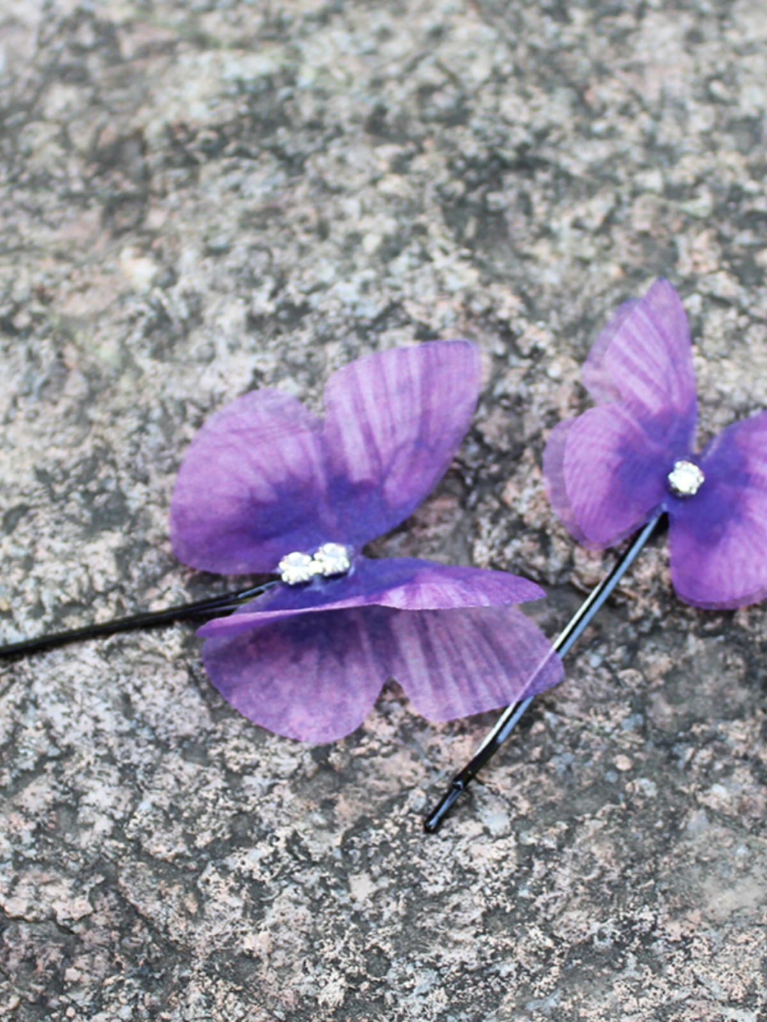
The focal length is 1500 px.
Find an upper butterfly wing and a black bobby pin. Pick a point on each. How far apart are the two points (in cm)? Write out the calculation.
Upper butterfly wing: at (626, 421), depth: about 18.1 cm
Black bobby pin: at (521, 708), depth: about 17.6 cm
Offset in the image plane: about 3.6 cm
Depth offset = 18.1 - 17.6 = 0.5 cm
Total distance = sqrt(offset in the image plane^2 + depth offset^2) = sqrt(3.6^2 + 0.5^2) = 3.6 cm
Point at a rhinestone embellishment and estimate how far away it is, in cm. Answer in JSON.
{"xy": [314, 564], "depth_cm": 17.7}
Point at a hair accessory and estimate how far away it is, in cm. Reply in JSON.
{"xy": [325, 568], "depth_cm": 17.6}
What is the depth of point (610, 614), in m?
0.183
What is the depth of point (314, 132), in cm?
21.0
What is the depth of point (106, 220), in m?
0.209
